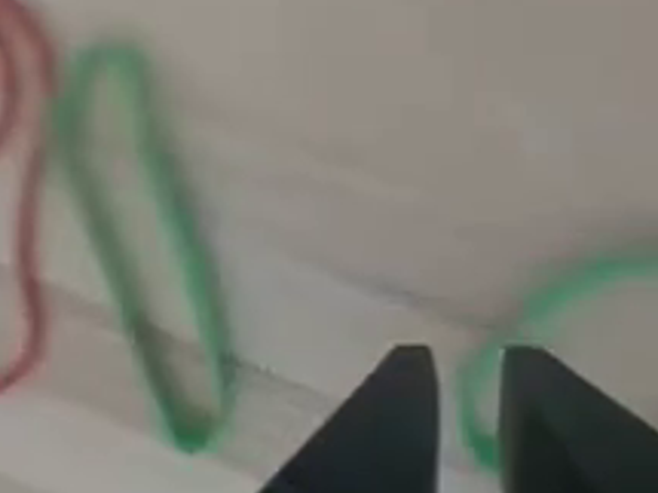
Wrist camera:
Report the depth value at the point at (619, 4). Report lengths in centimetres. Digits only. 16
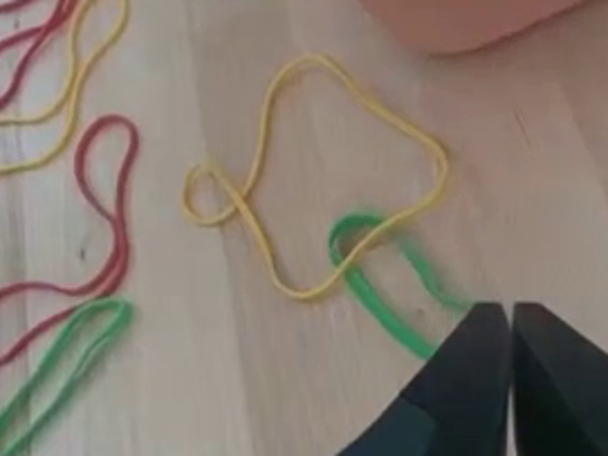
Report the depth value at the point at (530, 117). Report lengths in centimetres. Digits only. 25
